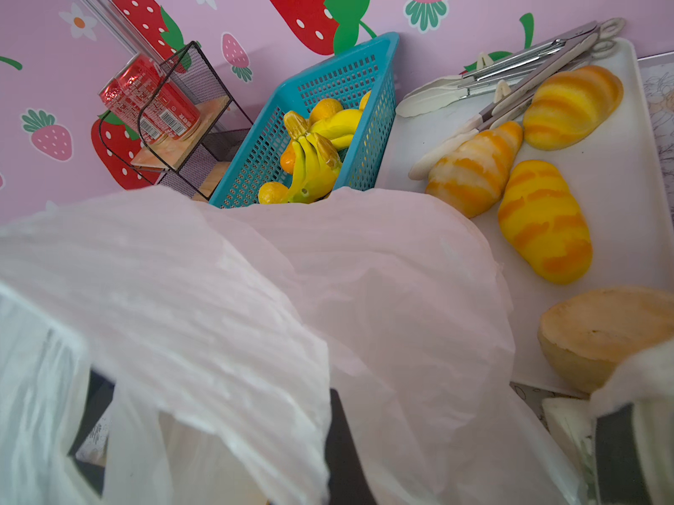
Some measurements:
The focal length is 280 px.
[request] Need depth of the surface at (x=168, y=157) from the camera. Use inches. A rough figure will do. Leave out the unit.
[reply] 18
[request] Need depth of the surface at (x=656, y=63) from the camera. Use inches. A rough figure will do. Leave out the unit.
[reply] 12
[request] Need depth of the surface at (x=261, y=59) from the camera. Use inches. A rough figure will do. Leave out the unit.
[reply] 22
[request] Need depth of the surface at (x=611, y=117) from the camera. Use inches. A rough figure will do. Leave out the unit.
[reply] 12
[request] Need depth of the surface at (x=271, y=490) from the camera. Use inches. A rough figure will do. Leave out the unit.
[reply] 2
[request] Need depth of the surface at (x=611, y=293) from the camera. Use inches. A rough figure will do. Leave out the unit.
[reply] 8
